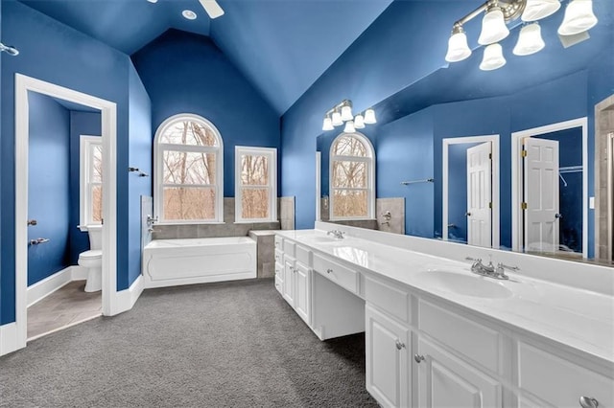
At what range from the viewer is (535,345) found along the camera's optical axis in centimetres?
76

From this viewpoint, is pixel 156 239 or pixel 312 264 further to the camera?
pixel 156 239

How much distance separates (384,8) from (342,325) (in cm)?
257

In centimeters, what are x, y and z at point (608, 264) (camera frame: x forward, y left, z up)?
(103, -112, -23)

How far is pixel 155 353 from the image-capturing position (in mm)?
2080

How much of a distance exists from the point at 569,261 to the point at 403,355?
0.78 metres

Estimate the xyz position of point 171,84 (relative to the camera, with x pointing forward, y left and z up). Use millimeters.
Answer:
(4203, 2056, 1809)

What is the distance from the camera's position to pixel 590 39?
3.46 feet

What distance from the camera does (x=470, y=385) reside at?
94cm

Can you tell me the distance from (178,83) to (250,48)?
135 centimetres

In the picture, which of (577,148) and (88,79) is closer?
(577,148)

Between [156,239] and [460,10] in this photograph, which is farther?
[156,239]

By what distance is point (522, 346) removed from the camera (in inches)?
31.1

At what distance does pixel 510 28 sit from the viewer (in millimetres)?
1281

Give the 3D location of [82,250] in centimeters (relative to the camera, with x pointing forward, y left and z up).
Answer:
(397, 321, -67)

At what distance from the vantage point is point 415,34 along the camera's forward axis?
6.16 feet

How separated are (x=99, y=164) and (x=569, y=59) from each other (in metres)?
5.08

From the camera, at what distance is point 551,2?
110cm

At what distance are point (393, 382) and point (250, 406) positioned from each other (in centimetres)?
81

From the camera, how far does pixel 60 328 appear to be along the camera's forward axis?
2.49 m

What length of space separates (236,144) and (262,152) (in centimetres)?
45

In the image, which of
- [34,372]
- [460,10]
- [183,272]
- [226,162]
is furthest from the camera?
[226,162]

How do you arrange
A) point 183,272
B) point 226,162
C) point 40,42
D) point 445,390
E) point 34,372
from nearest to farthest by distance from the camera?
1. point 445,390
2. point 34,372
3. point 40,42
4. point 183,272
5. point 226,162
